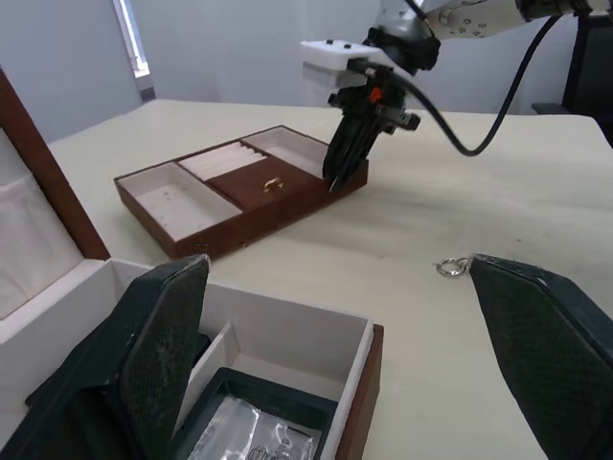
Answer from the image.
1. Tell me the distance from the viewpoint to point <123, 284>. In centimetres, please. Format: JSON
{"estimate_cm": 23.8}
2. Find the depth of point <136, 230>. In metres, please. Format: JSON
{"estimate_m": 0.365}
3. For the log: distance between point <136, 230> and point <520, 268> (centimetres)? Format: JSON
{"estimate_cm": 35.4}
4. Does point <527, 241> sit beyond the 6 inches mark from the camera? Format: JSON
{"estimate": true}
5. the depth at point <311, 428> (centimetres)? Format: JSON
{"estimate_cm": 18.3}
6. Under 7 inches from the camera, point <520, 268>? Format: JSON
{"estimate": true}
